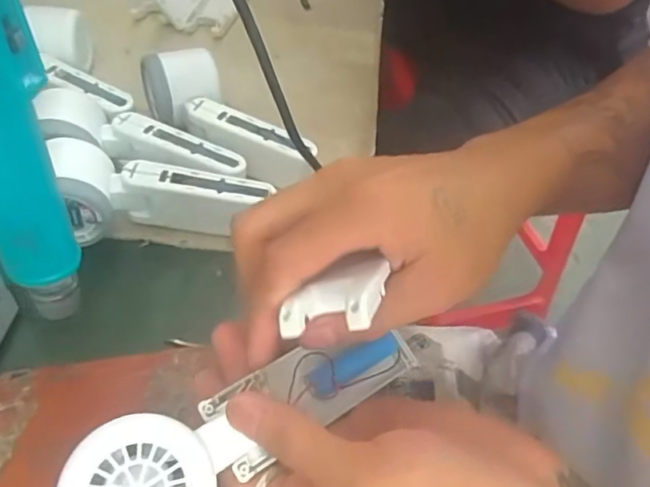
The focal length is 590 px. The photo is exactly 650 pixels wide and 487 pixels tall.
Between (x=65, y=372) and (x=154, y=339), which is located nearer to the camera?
(x=65, y=372)

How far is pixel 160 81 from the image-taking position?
0.461m

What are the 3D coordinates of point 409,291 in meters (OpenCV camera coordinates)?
(0.037, 0.021, 0.260)

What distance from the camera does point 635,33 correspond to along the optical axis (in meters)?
0.693

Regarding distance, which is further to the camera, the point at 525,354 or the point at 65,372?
the point at 525,354

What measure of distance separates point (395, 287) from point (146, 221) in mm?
225

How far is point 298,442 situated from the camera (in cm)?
22.7

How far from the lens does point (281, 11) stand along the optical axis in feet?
2.029

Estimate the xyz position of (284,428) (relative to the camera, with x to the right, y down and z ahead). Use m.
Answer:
(-0.016, 0.073, 0.232)

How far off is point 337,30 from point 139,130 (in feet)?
0.861

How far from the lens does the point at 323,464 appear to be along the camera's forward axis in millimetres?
220

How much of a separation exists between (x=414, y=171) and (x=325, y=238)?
52 millimetres

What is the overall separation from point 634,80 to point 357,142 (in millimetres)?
207

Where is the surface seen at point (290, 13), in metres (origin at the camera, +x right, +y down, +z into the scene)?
(-0.037, -0.242, 0.621)

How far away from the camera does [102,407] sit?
0.982 ft

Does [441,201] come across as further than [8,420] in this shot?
No

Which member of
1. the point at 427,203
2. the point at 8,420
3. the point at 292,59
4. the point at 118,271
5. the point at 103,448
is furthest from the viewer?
the point at 292,59

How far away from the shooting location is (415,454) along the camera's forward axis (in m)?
0.221

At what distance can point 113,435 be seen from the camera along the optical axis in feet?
0.744

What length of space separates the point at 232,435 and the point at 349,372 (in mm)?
65

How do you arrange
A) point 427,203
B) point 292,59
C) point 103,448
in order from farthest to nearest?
1. point 292,59
2. point 427,203
3. point 103,448

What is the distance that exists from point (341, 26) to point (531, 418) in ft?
1.353

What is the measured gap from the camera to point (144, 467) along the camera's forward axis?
0.222m
